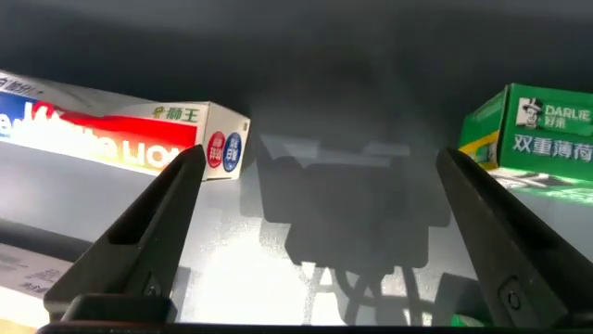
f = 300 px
More than 10 centimeters between the camera and the surface at x=20, y=304? yes
Depth comparison between the surface at x=499, y=101 and the surface at x=341, y=247: which is farther? the surface at x=341, y=247
Depth estimate for the surface at x=410, y=132, please. (Unit: cm) roughly 16.6 centimeters
How much distance separates the camera from the surface at x=307, y=173, in cm? roughly 17.4 centimeters
How far back from the lens is the surface at x=362, y=281, in cm? roughly 16.3 centimeters
Tell me if the surface at x=276, y=209 is nearer to the camera than 24 centimeters. yes
